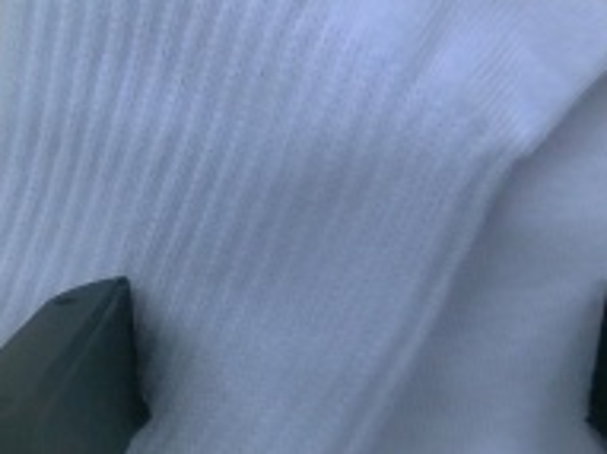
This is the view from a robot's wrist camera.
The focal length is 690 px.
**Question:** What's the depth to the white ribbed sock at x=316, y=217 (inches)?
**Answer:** It's roughly 3.5 in from the lens.

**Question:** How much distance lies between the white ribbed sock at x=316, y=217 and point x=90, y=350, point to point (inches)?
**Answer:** Straight line: 1.3 in.

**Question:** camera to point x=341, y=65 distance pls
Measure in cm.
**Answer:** 8.8 cm, roughly.

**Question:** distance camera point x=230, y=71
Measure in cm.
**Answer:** I'd say 8.9 cm.

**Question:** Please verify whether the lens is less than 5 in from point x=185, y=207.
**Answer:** yes

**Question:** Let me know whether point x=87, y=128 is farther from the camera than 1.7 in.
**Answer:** yes

